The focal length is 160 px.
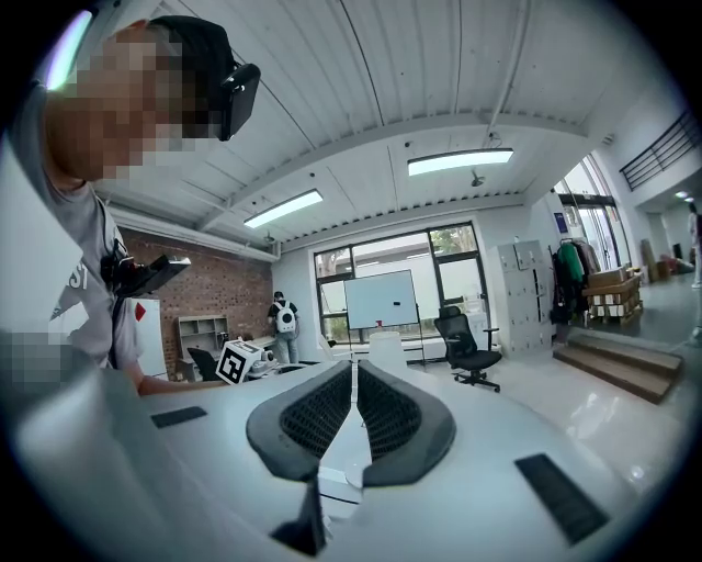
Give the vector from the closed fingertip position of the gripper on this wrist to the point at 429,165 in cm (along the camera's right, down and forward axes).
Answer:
(75.9, -119.1, 129.0)

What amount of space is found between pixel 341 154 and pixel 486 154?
1468 mm

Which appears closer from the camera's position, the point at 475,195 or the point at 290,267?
the point at 475,195

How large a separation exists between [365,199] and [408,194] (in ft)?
2.37

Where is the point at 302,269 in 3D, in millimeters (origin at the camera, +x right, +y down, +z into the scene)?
(-1218, -203, 3745)

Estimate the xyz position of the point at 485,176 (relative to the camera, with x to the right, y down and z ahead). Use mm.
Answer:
(2087, -1631, 1987)

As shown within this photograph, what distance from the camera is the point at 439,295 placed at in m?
3.00

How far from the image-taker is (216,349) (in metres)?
2.17

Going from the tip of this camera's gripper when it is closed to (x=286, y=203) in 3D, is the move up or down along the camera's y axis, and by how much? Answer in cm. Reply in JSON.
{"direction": "up", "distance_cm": 93.7}

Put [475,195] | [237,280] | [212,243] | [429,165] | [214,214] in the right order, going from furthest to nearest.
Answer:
[237,280] > [475,195] > [212,243] > [214,214] > [429,165]

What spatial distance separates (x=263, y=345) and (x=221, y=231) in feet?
7.59

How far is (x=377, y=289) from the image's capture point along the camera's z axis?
280.8 centimetres

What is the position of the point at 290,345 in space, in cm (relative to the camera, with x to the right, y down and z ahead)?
(-127.0, 132.0, 301.5)

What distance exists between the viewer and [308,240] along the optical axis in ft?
11.80

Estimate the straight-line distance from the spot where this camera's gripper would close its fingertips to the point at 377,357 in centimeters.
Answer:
56.2

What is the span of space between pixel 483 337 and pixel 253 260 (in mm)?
4689

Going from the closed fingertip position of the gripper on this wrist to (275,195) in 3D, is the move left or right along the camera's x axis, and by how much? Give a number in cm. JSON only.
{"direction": "left", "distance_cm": 112.0}

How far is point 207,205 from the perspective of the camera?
1.88 m

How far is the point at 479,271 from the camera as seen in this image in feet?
9.29

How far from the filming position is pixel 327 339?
3752mm

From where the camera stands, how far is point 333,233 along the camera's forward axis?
11.238 ft

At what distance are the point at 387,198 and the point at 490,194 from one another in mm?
2123

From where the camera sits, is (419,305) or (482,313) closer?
(482,313)

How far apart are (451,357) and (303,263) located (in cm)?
337.0

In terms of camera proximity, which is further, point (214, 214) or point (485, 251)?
point (485, 251)

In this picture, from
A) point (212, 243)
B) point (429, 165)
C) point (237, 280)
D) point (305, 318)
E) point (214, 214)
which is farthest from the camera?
point (305, 318)

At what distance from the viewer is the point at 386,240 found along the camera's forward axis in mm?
3485
